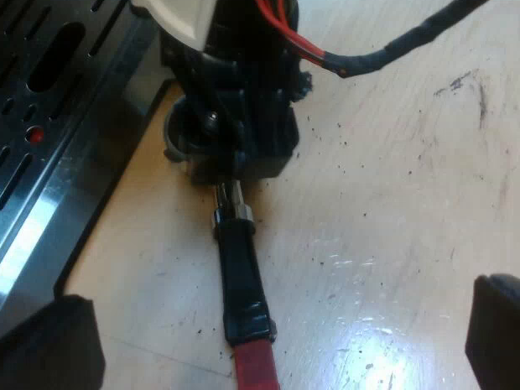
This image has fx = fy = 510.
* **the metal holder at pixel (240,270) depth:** 29.6 cm
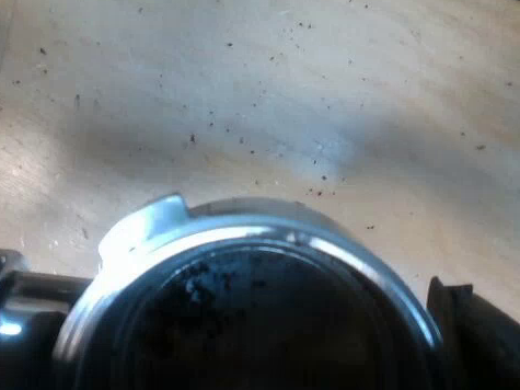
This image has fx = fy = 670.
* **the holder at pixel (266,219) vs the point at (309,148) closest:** the holder at pixel (266,219)
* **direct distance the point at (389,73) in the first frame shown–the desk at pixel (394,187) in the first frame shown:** 8.8 cm
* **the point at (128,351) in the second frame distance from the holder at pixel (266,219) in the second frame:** 3.3 cm
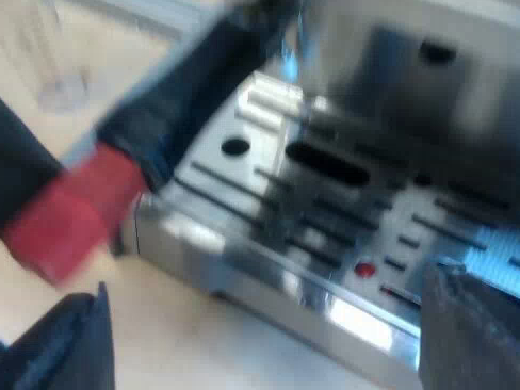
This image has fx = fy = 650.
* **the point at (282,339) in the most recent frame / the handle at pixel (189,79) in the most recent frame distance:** 18.0 cm
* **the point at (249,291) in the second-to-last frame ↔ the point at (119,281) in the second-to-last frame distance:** 2.6 cm
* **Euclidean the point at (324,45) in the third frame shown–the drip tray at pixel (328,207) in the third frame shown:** 9.4 cm
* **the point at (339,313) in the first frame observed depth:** 29.2 cm
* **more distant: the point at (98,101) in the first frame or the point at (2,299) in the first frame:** the point at (98,101) in the first frame
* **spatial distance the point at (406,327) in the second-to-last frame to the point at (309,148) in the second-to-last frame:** 16.8 cm
